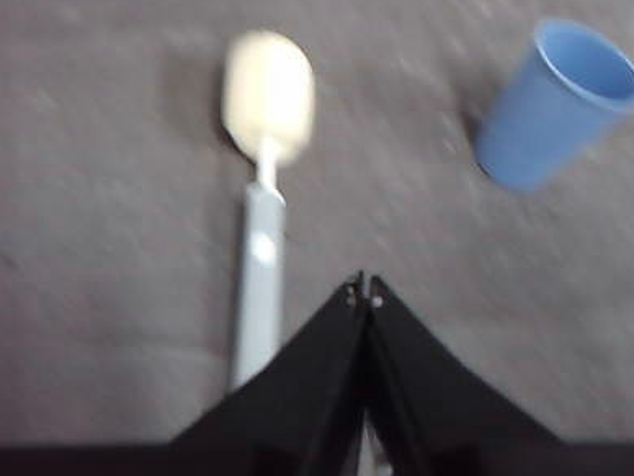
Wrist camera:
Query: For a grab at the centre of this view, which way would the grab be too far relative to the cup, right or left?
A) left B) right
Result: A) left
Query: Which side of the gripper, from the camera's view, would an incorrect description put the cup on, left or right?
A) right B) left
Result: B) left
